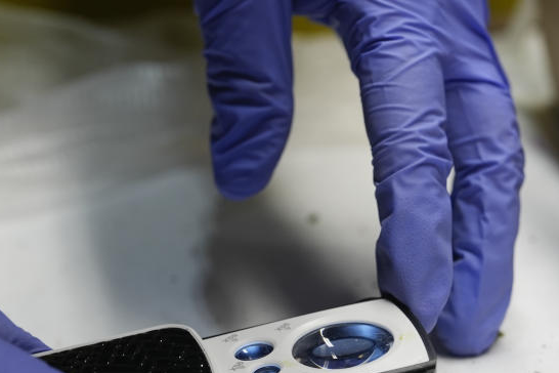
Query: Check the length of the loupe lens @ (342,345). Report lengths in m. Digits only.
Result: 0.021
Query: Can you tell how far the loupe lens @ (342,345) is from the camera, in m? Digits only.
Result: 0.267
